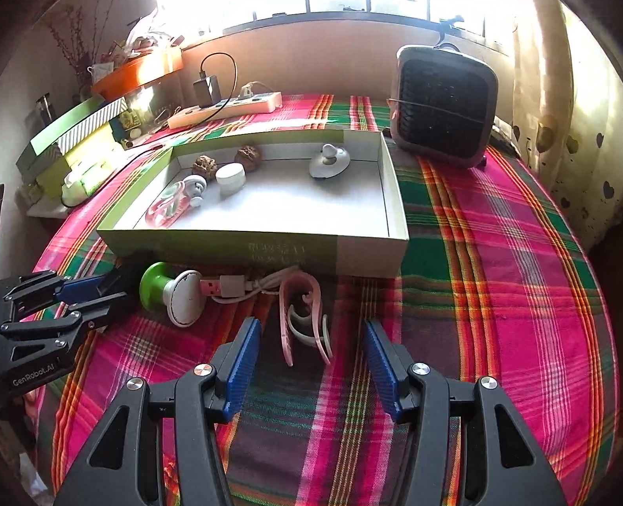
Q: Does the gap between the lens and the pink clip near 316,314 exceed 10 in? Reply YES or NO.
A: NO.
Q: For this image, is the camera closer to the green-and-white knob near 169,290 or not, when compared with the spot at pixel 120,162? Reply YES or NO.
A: YES.
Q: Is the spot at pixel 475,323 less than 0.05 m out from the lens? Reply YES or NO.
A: NO.
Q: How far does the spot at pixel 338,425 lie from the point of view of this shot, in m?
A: Around 0.092 m.
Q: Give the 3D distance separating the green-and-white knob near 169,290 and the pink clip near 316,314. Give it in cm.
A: Around 8.0 cm.
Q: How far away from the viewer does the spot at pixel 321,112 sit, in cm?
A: Around 36.4 cm.
